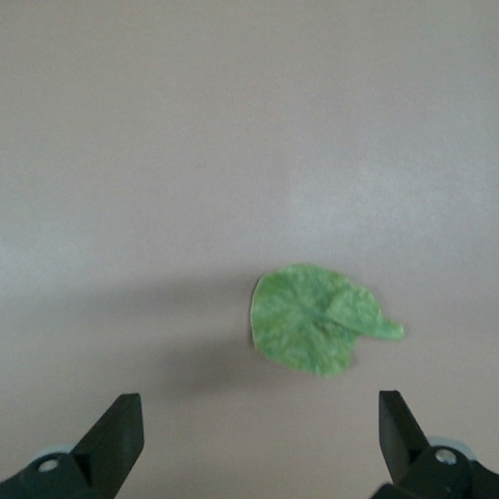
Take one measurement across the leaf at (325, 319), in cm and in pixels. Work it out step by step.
Actual span ≈ 9.8 cm
Edges: (305, 370), (343, 275)
Span in the image = sqrt((343 - 305)^2 + (370 - 275)^2) = 102 px
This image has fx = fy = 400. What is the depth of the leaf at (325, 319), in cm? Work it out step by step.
Distance from the camera = focal length * actual span / span in the image = 400 * 9.8 / 102 = 38.4 cm
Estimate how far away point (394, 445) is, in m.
0.127
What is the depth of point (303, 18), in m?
0.382
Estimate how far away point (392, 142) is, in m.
0.381
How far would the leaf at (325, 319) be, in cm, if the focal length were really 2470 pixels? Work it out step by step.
Distance from the camera = focal length * actual span / span in the image = 2470 * 9.8 / 102 = 237.3 cm
